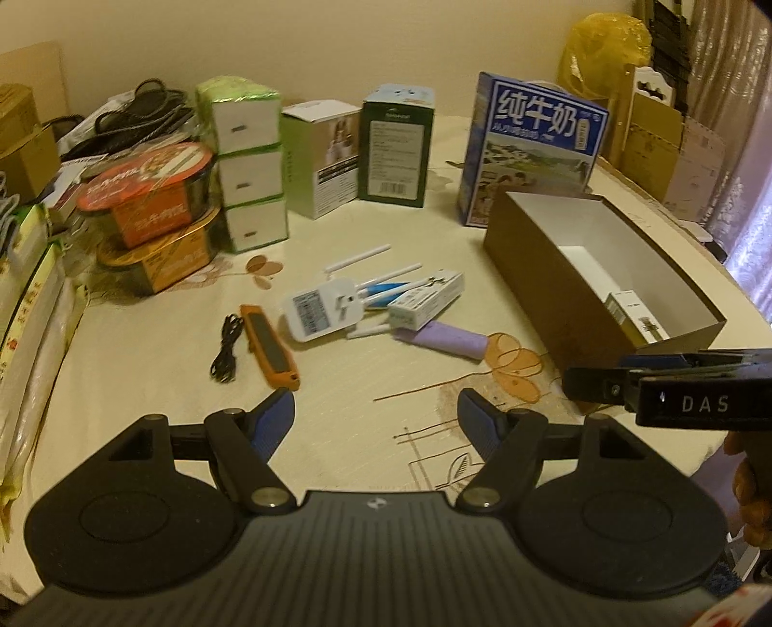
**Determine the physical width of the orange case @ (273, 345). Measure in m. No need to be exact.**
The orange case @ (273, 345) measures 0.03m across.

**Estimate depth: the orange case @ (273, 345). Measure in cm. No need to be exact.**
In camera coordinates, the orange case @ (273, 345) has a depth of 39cm.

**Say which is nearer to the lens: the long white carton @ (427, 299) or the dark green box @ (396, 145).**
In the depth comparison of the long white carton @ (427, 299) and the dark green box @ (396, 145), the closer one is the long white carton.

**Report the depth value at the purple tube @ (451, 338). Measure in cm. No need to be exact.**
From where the picture was taken, the purple tube @ (451, 338) is about 41cm away.

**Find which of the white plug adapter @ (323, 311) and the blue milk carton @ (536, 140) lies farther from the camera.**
Between the white plug adapter @ (323, 311) and the blue milk carton @ (536, 140), the object deeper in the scene is the blue milk carton.

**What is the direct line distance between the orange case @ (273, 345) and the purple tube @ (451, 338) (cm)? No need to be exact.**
From the orange case @ (273, 345) to the purple tube @ (451, 338) it is 20cm.

